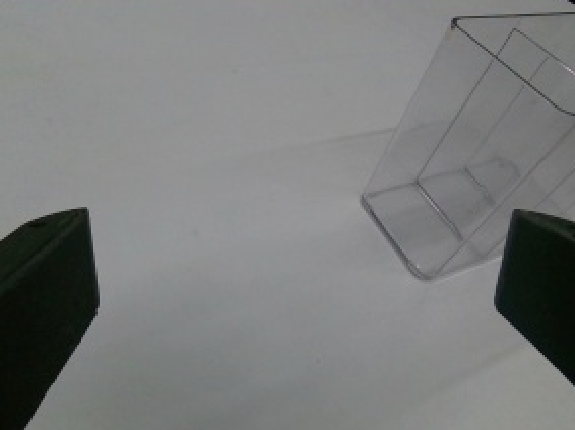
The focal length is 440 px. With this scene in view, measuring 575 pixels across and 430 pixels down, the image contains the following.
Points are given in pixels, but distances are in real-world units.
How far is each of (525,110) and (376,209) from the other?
9.7 centimetres

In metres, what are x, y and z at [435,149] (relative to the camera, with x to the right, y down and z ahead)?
(0.064, -0.028, 0.193)

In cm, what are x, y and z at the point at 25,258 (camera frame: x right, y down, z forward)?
(-4.4, 0.7, 7.1)

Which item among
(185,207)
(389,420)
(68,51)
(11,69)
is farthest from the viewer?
(68,51)

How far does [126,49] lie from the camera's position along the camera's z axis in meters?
0.284

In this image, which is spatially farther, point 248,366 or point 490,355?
point 490,355

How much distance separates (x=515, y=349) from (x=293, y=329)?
105mm

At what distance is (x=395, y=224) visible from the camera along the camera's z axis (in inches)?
9.31

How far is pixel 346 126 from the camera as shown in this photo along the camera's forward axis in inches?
11.14

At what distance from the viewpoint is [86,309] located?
0.090 metres

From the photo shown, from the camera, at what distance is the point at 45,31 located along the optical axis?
27.6cm

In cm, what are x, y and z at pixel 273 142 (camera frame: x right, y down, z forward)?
(-0.9, -4.2, 25.8)

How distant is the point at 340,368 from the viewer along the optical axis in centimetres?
17.9

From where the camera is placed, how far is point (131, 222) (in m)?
0.200

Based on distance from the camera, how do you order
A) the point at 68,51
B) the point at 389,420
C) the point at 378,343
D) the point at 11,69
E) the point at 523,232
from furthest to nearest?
the point at 68,51
the point at 11,69
the point at 378,343
the point at 389,420
the point at 523,232

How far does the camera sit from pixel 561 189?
0.193m

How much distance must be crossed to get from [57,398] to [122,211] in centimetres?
8.6

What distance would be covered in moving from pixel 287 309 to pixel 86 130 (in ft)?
0.466

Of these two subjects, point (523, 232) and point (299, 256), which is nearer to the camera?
point (523, 232)

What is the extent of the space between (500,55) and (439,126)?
4.4 cm

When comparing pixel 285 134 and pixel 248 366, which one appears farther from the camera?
pixel 285 134

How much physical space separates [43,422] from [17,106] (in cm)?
16.7

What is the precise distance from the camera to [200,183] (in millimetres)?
224
